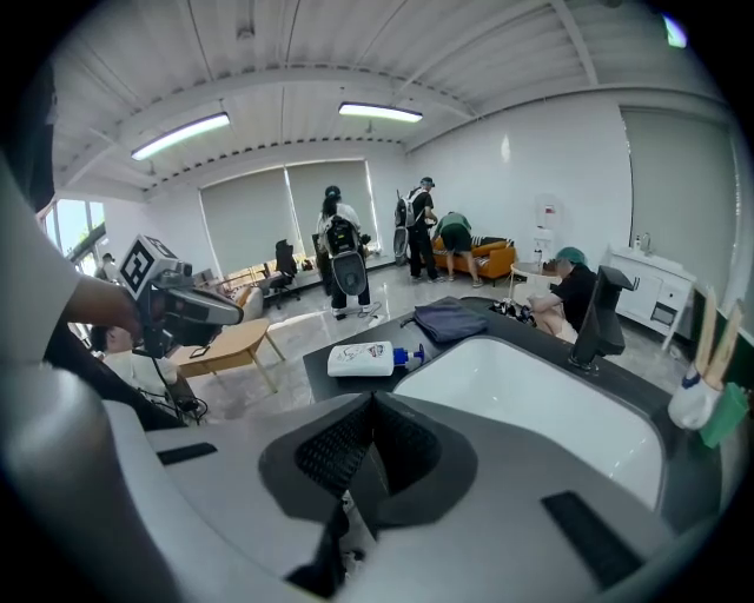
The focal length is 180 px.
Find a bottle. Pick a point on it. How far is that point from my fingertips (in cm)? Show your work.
Where the fingertips would meet: at (366, 386), depth ≈ 10.7 cm
Bottle: at (375, 358), depth ≈ 29.3 cm
Ahead = object depth - fingertip depth = 29.3 - 10.7 = 18.6 cm
Right of the fingertips ≈ 0.3 cm
Down from the fingertips ≈ 4.2 cm
Straight-line distance = √(ahead² + right² + down²) = √(18.6² + 0.3² + 4.2²) = 19.1 cm
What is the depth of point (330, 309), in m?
2.441
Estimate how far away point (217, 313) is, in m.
0.186
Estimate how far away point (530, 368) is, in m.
0.263
